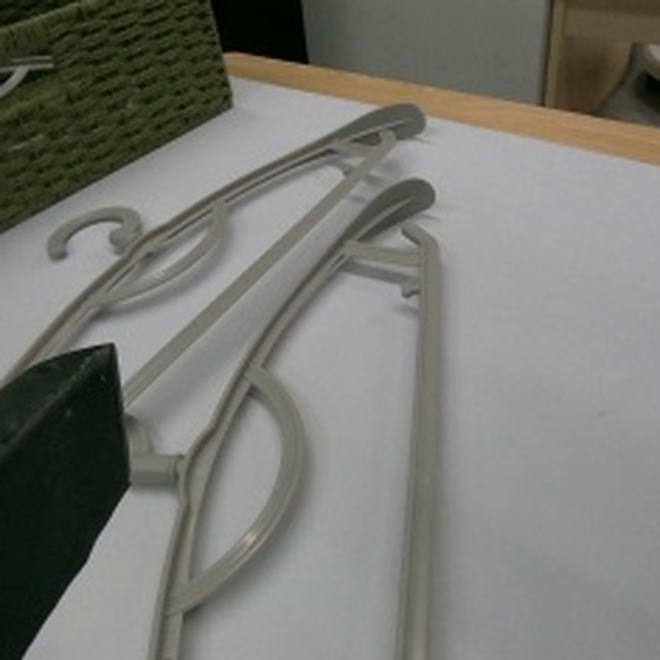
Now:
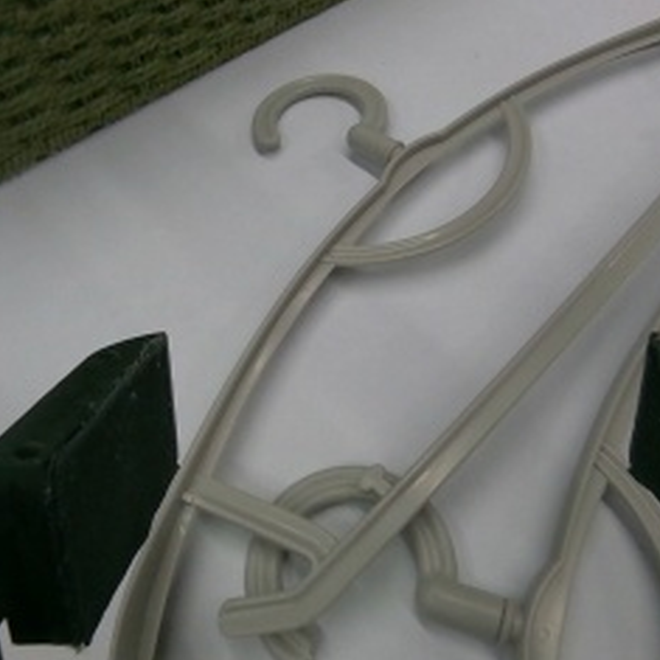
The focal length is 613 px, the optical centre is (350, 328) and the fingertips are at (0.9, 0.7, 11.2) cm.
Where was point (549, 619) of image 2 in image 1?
[203, 460]
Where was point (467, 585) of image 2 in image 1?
[160, 460]
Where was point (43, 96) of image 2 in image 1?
out of view
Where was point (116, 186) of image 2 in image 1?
out of view
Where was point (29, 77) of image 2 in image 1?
out of view
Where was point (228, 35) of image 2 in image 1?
[33, 195]
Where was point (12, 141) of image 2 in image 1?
out of view
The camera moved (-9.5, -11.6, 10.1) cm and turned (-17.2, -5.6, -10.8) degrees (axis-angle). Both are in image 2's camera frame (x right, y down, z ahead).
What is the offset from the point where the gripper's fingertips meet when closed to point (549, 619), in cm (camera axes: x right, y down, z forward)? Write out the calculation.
Same point in image 1: (203, 460)
Lens distortion: small
With the camera's turn undone = (203, 460) rotated by (17.2, 5.6, 10.8) degrees = (262, 251)
Disparity in y = 251 - 619 = -368 px
Pixels from centre = 251 - 328 = -77 px
Depth = (focal length * move down - pixels from centre * move ahead) / disparity = (613 * (-11.6) - (-77) * 10.1) / (-368) = (-7110.8 - (-777.7)) / (-368) = -6333.1 / (-368) = 17.2 cm
Right of the camera = (x - centre x) * depth / focal length = (549 - 350) * 17.2 / 613 = 5.6 cm
Down from the camera = (y - centre y) * depth / focal length = (619 - 328) * 17.2 / 613 = 8.2 cm
From the fingertips = (right, down, depth) - fingertips = (5.6, 8.2, 17.2) - (0.9, 0.7, 11.2) = (4.7, 7.5, 6.0) cm
Between the fingers? no
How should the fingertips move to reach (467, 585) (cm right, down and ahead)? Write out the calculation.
Same point in image 1: (160, 460)
Lens distortion: small
With the camera's turn undone = (160, 460) rotated by (17.2, 5.6, 10.8) degrees = (222, 243)
Disparity in y = 243 - 585 = -342 px
Pixels from centre = 243 - 328 = -85 px
Depth = (focal length * move down - pixels from centre * move ahead) / disparity = (613 * (-11.6) - (-85) * 10.1) / (-342) = (-7110.8 - (-858.5)) / (-342) = -6252.3 / (-342) = 18.3 cm
Right of the camera = (x - centre x) * depth / focal length = (467 - 350) * 18.3 / 613 = 3.5 cm
Down from the camera = (y - centre y) * depth / focal length = (585 - 328) * 18.3 / 613 = 7.7 cm
From the fingertips = (right, down, depth) - fingertips = (3.5, 7.7, 18.3) - (0.9, 0.7, 11.2) = (2.6, 7.0, 7.1) cm
Between the fingers? no
